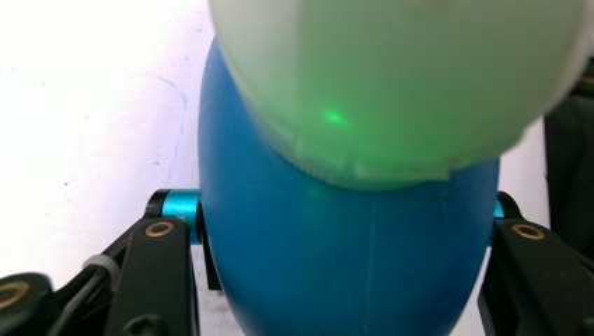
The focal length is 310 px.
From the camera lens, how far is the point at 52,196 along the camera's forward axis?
0.236 m

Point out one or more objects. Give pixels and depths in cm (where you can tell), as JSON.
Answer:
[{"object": "blue bottle", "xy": [336, 266], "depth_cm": 6.5}, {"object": "cap", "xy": [391, 84]}]

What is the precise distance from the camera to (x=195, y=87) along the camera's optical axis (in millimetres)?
260

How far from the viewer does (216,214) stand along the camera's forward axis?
0.076m

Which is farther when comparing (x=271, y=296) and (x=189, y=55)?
(x=189, y=55)

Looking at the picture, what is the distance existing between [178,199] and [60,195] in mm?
210

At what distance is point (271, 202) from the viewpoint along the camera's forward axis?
6.9 cm

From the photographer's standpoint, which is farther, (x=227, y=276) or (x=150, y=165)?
(x=150, y=165)

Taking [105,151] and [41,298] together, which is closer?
[41,298]

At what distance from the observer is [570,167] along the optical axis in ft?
0.818

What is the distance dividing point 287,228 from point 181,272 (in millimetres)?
23

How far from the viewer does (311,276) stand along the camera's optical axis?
2.60 inches

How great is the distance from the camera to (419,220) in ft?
0.222

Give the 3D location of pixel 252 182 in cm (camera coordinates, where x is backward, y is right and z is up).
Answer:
(-7.1, -1.0, -0.3)

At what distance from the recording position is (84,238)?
22.8 cm

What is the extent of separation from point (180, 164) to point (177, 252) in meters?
0.190

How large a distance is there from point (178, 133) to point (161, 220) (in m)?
0.187

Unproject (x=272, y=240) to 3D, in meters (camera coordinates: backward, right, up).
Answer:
(-0.069, -0.006, -0.016)
